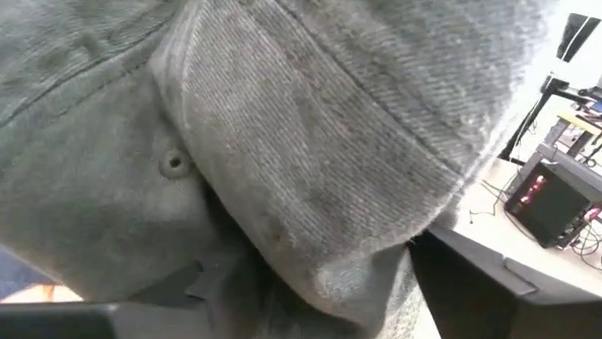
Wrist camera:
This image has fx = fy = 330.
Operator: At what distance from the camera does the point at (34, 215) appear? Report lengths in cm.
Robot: Close to 9.1cm.
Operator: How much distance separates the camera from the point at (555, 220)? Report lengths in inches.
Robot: About 93.0in.
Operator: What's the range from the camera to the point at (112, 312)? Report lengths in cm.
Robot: The depth is 3.5cm.
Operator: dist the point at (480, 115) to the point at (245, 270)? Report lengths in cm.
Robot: That's roughly 6.2cm.
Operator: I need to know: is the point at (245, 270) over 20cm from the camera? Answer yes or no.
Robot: No.
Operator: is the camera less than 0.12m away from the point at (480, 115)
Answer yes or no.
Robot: Yes.
